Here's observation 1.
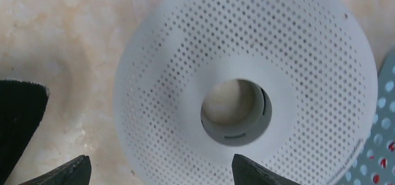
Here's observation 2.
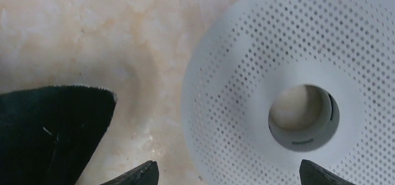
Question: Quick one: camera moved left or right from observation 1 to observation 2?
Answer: Left.

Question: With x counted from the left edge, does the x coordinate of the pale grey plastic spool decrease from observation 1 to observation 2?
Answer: No.

